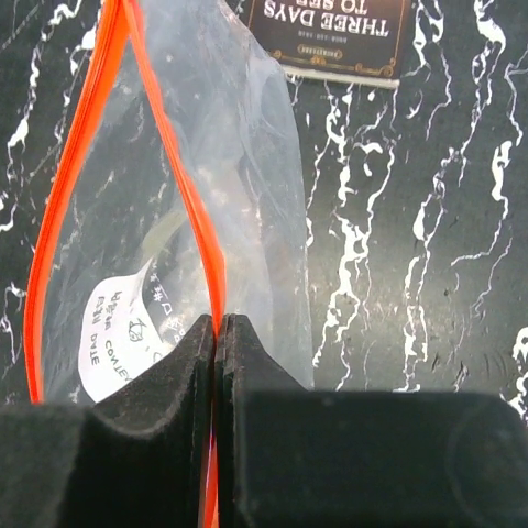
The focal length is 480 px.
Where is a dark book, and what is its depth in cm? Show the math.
Pixel: (332, 39)
Edges: (260, 43), (404, 43)
Apparent size = 404 - 260 = 144 px
Real size ≈ 12.7 cm
Distance from the camera = focal length · real size / apparent size = 480 · 12.7 / 144 = 42.3 cm
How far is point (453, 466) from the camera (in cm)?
3.1
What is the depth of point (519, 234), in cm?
39.1
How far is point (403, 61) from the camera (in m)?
0.418
